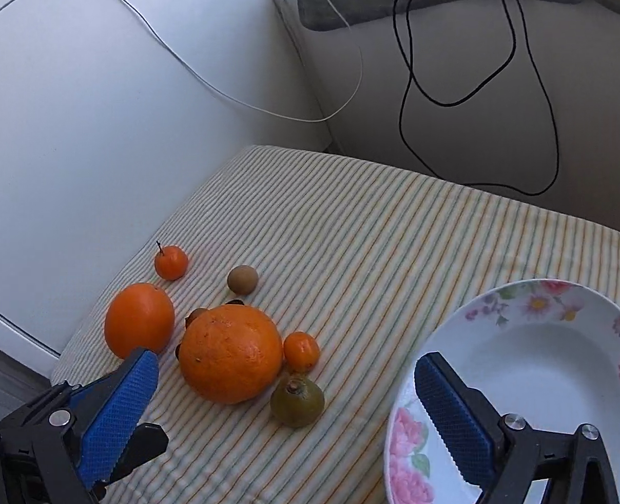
Operator: Find the distance between point <524, 403> and the camera. Answer in a sentence.
Robot: The estimated depth of point <524, 403> from the camera is 5.5 inches.
Operator: Estimate the distance from the camera to point <323, 417>. Tell me briefly.
Robot: The camera is separated from point <323, 417> by 7.2 inches.
Operator: Say which is nearer to the lens: the floral plate located at <538, 376> or point <155, 147>. Answer in a sentence.
Robot: Comparing how far the floral plate located at <538, 376> and point <155, 147> are from the camera, the nearer is the floral plate located at <538, 376>.
Operator: Any idea how far point <524, 403> is from point <310, 292>? Answer in a sentence.
Robot: The vector from point <524, 403> to point <310, 292> has a length of 7.0 inches.
Operator: How far away does point <230, 429> sit from the point where this was shot? Tell me briefly.
Robot: Point <230, 429> sits 7.6 inches from the camera.
Operator: What's the depth of the large orange located at <231, 354> in this frame? Answer in a sentence.
Robot: In camera coordinates, the large orange located at <231, 354> has a depth of 7.0 inches.
Operator: Let me know the depth of point <310, 292>. Answer in a sentence.
Robot: In this image, the depth of point <310, 292> is roughly 9.9 inches.
Operator: Given point <250, 114> and point <533, 407>, return the one closer to the camera. Answer in a sentence.
Robot: From the camera's viewpoint, the closer of point <250, 114> and point <533, 407> is point <533, 407>.
